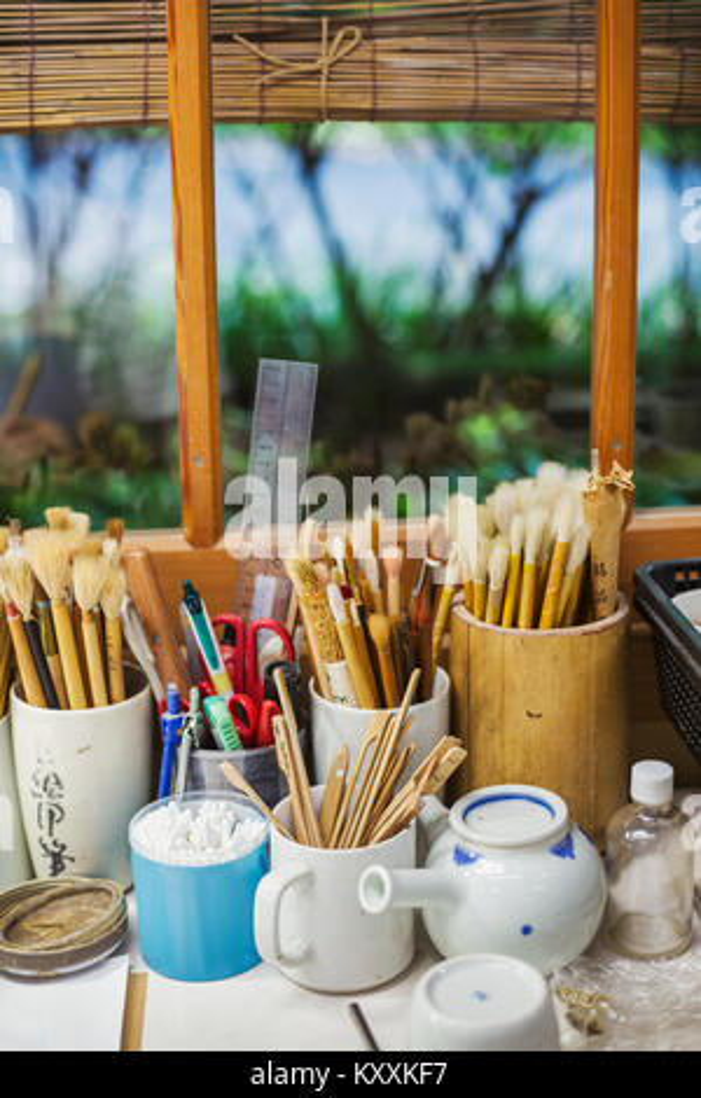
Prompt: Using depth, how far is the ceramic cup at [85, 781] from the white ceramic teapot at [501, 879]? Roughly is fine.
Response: approx. 0.3 meters

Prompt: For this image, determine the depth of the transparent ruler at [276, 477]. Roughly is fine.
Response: approx. 1.4 meters

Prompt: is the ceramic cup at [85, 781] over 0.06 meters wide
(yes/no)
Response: yes

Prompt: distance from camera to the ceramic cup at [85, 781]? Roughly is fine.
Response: approx. 1.2 meters

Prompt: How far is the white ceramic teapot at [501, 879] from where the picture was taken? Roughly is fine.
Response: approx. 1.1 meters

